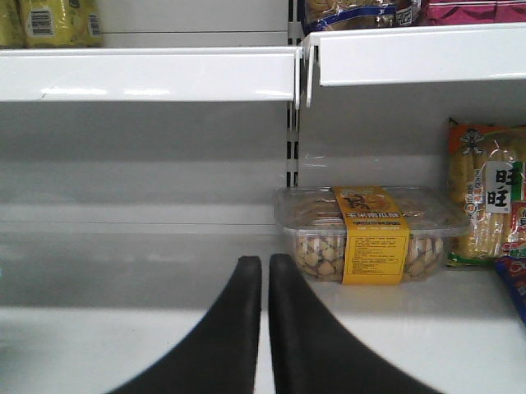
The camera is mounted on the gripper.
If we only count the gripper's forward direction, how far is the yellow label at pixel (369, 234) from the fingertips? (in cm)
Still 32.5 centimeters.
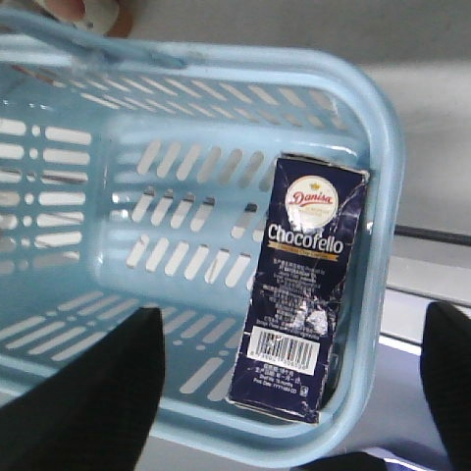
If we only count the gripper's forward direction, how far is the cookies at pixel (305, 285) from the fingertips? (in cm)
Still 8.2 centimeters.
